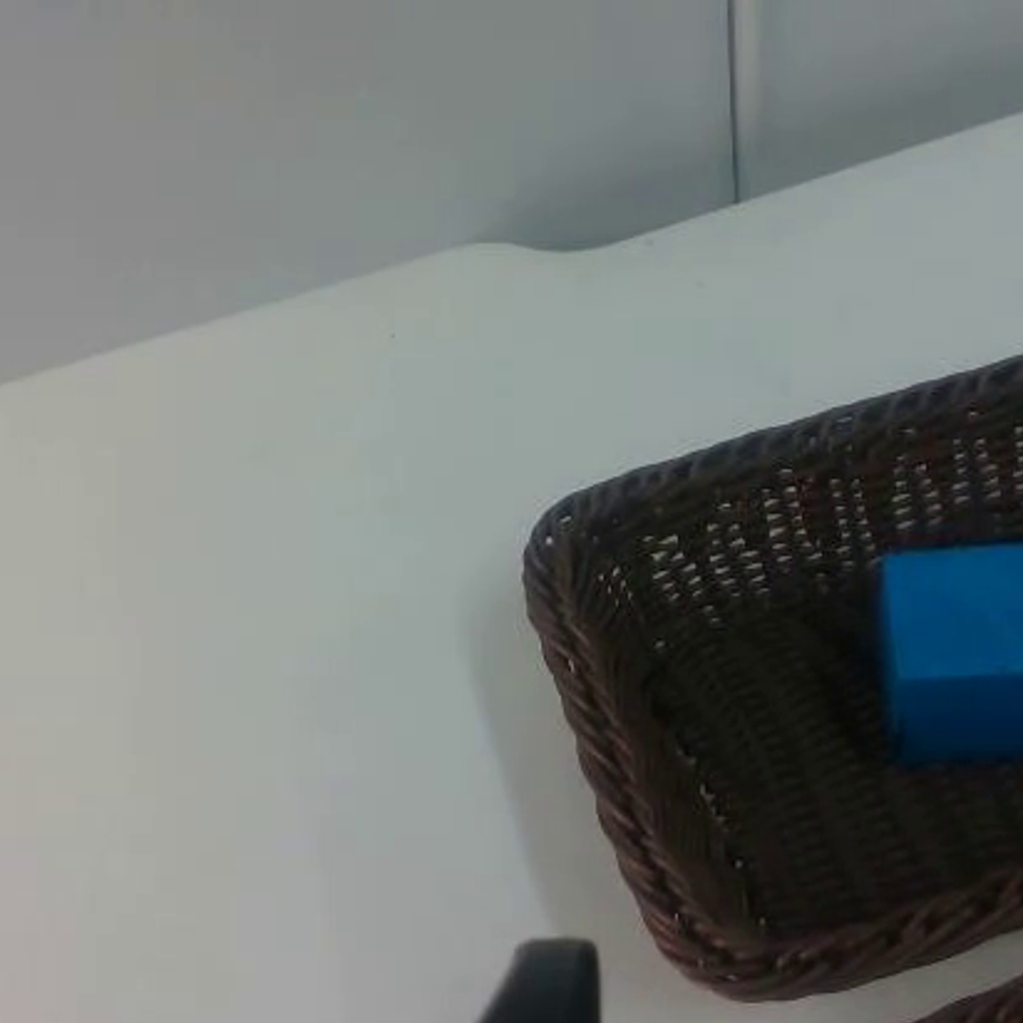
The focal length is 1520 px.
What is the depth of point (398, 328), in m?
0.669
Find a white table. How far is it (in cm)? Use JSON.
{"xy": [165, 748], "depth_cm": 54.7}
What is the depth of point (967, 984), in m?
0.467
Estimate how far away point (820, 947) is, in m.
0.408
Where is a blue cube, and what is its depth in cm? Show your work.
Pixel: (969, 651)
Edges: (963, 548), (977, 761)
Size in the image = sqrt((977 - 963)^2 + (761 - 548)^2) = 213 px
Real size ≈ 7.0 cm
Depth = focal length * real size / size in the image = 1520 * 7.0 / 213 = 50.0 cm
